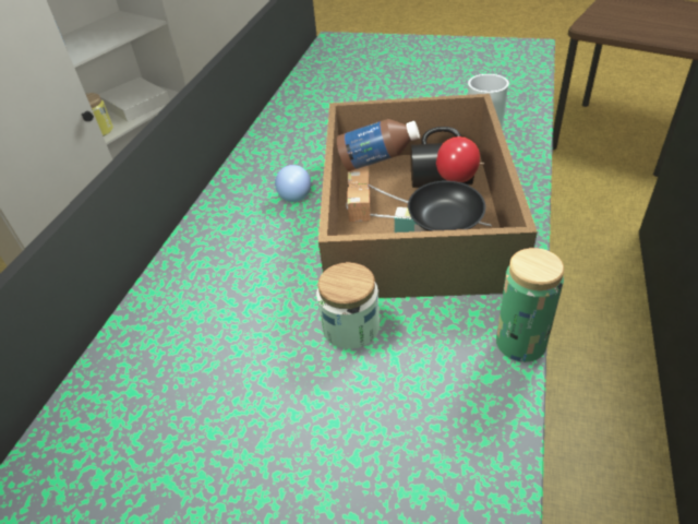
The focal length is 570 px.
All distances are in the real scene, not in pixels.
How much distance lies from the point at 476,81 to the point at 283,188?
476 mm

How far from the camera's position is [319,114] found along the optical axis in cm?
130.7

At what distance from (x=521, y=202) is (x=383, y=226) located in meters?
0.25

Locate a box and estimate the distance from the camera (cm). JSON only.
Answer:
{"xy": [359, 194], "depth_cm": 99.2}

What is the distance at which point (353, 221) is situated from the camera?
1004 millimetres

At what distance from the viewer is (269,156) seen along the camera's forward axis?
1191 millimetres

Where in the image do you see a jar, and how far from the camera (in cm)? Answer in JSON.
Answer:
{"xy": [348, 305], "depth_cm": 74.6}

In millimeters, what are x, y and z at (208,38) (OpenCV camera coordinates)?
(-404, -642, 1653)

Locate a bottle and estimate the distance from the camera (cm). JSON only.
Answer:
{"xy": [375, 143], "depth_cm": 98.2}

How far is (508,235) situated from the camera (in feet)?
2.58

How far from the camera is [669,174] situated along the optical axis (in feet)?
5.22

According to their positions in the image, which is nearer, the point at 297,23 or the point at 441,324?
the point at 441,324

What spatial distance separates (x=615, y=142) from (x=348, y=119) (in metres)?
1.55

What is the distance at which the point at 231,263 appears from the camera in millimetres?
958

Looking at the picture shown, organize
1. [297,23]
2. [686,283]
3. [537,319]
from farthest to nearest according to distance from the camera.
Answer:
[297,23] → [686,283] → [537,319]

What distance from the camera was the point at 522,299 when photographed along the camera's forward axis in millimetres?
689

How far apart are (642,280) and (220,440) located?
4.693 feet

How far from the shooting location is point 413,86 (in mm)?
1369

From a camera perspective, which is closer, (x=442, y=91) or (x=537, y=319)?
(x=537, y=319)

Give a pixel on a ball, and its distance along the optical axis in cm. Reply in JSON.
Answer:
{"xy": [292, 183], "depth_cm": 102.3}

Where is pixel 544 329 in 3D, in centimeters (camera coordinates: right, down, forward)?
(24.6, 8.4, 72.3)
